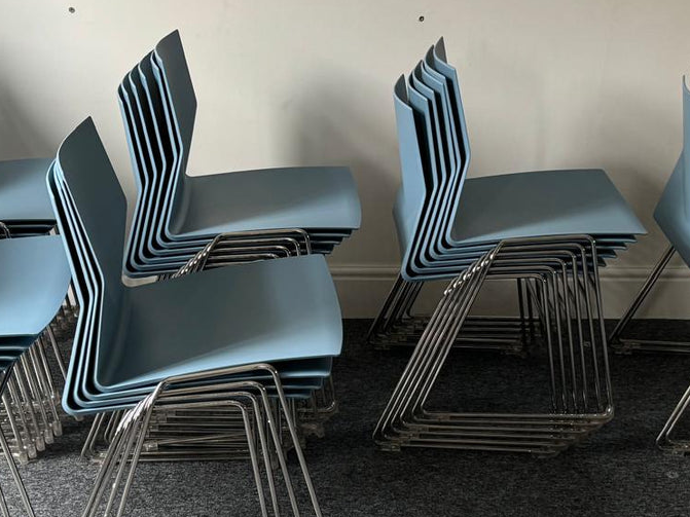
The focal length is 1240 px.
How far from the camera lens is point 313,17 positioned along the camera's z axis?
4.08 m

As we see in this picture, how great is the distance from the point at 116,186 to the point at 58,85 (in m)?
1.07

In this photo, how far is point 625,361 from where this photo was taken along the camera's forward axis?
13.5 ft

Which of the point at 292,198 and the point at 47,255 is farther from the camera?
the point at 292,198

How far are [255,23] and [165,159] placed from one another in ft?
2.59

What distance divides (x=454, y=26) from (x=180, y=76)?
938 mm

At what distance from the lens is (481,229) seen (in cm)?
358

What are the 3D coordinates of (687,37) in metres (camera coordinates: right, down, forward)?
(1.12, -0.72, 4.10)

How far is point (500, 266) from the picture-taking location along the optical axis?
3586mm

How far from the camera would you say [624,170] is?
4.26 m

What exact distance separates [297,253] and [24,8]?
1283 millimetres

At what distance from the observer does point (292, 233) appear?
11.8 ft

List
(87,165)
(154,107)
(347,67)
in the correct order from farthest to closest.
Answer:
(347,67)
(154,107)
(87,165)

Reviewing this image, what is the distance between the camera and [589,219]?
360 centimetres

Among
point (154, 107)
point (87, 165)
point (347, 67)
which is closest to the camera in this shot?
point (87, 165)

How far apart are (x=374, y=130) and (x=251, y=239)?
0.77 meters

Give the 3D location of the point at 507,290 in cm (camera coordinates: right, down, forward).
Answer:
(57, 11, 440)

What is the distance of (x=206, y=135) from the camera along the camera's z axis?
4211 mm

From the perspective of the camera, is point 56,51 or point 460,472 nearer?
point 460,472

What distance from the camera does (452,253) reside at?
3536 mm

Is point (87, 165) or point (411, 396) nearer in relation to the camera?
point (87, 165)

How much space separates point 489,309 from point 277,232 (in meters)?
1.15

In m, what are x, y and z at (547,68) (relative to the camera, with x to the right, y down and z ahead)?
(0.67, -0.63, 4.14)
